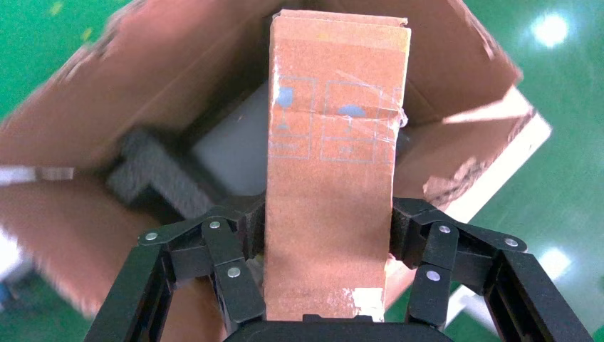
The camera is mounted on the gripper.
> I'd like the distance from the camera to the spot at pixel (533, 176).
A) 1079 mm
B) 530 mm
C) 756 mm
B
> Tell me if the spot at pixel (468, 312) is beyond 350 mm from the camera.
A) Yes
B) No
A
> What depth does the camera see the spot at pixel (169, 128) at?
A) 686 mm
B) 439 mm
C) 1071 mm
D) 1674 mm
B
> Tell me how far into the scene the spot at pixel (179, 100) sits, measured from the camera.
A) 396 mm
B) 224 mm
A
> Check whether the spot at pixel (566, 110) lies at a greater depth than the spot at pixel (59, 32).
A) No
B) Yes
B
